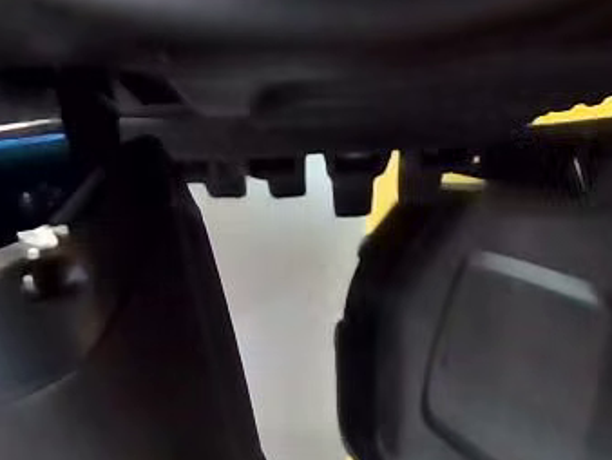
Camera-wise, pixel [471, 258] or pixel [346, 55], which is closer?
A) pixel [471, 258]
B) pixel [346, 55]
B)
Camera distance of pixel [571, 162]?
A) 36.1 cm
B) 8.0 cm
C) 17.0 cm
B)
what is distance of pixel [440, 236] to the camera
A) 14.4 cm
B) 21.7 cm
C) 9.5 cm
C)
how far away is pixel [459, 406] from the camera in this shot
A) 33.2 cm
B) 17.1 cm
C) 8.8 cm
C)
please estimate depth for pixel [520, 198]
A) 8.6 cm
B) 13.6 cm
A)
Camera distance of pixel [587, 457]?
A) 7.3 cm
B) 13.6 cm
A)
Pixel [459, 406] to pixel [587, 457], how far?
1.9 cm
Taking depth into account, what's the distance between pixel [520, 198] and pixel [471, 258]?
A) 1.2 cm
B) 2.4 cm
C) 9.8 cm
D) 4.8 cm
A)
